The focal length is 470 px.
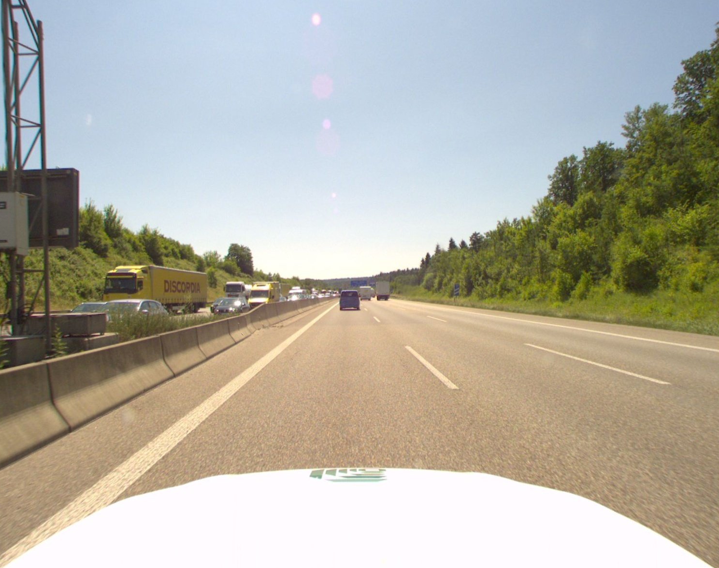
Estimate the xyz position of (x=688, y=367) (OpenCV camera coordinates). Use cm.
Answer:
(618, 157, 907)

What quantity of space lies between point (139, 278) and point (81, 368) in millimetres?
29918

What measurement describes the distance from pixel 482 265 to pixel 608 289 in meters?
27.4

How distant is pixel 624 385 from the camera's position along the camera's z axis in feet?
24.6

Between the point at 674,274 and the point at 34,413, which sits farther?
the point at 674,274

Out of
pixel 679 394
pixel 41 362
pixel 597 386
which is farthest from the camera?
pixel 597 386

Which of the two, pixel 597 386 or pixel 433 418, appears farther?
pixel 597 386

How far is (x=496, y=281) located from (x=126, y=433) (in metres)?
53.4

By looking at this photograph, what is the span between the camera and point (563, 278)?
119ft

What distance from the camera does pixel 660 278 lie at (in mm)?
28069

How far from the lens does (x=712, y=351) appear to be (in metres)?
11.3

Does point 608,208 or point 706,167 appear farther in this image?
point 608,208

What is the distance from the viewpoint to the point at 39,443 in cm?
458

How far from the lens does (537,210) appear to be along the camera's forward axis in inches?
2296

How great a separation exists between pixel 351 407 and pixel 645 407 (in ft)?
12.3

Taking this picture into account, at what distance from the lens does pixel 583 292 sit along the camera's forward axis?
33.9 metres

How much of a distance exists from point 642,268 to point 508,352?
21769 millimetres

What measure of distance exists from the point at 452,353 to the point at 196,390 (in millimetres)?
6414

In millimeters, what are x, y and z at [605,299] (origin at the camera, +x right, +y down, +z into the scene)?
(15573, 993, 30423)

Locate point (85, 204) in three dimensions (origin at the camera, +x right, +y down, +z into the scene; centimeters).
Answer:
(-4070, -1155, 6797)

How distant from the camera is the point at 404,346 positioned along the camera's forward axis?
43.1 ft

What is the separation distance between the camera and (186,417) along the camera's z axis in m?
5.73

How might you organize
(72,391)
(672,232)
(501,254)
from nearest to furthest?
(72,391), (672,232), (501,254)
